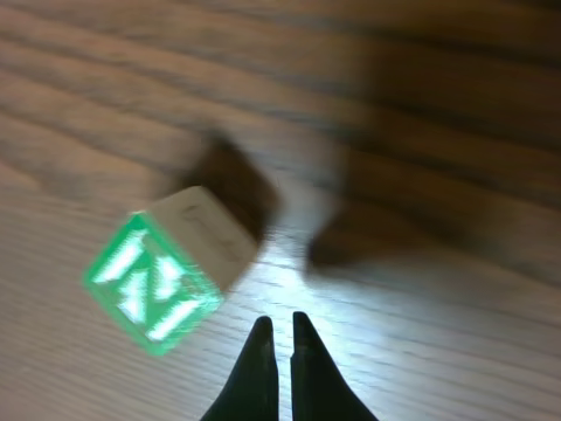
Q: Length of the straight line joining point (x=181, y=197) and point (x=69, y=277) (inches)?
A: about 2.8 in
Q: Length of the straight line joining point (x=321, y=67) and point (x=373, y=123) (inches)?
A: about 0.8 in
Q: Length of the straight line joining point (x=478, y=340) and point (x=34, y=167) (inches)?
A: about 6.0 in
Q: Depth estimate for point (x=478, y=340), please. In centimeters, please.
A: about 10.4 cm
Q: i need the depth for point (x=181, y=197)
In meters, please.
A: about 0.102 m
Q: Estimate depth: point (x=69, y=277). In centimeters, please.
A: about 13.9 cm
